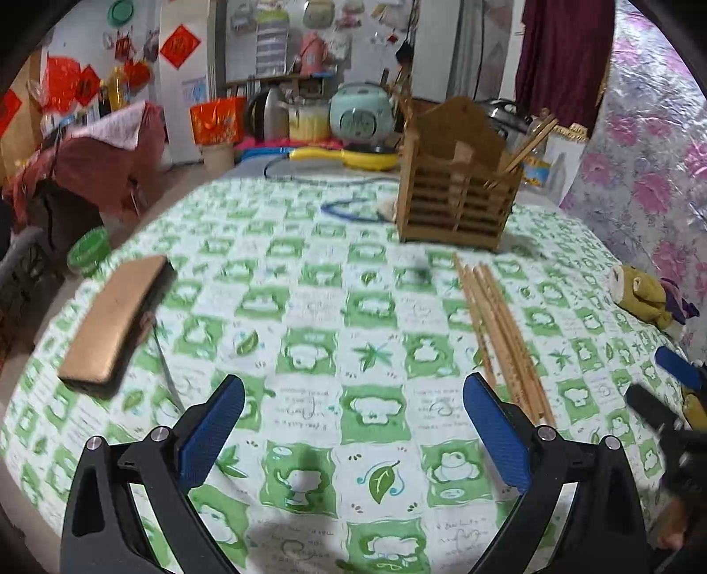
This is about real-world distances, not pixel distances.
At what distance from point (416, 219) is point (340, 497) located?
303mm

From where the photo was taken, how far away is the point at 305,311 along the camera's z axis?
23.1 centimetres

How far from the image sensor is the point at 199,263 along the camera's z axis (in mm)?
273

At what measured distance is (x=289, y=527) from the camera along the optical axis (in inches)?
4.05

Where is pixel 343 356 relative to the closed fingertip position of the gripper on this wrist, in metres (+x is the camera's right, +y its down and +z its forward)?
(-0.008, 0.006, 0.069)

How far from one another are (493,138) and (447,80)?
2111 millimetres

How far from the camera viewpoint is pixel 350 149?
623mm

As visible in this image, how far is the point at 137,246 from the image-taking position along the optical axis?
30.1 cm

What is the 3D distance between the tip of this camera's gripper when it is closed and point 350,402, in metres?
0.052

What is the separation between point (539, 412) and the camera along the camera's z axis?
0.161 m

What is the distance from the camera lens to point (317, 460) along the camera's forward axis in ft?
0.453

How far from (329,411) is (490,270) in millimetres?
252

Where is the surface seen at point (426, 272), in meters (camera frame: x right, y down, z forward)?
(0.078, -0.031, 0.289)

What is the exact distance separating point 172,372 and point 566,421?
315 mm

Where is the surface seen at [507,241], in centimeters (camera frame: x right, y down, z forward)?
(23.7, -9.2, 36.8)

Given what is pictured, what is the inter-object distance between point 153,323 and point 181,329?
0.034 meters

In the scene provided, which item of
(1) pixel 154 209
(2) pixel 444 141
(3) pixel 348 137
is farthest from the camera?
(1) pixel 154 209

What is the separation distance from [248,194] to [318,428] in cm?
43.0

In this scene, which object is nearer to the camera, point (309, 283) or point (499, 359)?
point (499, 359)

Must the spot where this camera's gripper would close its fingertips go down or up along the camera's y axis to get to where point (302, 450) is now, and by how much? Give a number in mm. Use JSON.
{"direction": "down", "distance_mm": 54}

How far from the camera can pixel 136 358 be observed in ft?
0.536

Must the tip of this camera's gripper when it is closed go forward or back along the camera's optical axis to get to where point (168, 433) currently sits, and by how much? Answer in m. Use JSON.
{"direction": "back", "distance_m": 0.069}

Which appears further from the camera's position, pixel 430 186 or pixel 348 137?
pixel 348 137

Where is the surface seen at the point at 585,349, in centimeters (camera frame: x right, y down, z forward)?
(24.8, 5.2, 21.1)

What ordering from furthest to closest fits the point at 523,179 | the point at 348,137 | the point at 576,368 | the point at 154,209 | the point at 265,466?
the point at 154,209 → the point at 348,137 → the point at 523,179 → the point at 576,368 → the point at 265,466

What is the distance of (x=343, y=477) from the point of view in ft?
0.429

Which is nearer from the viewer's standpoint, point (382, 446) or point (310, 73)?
point (382, 446)
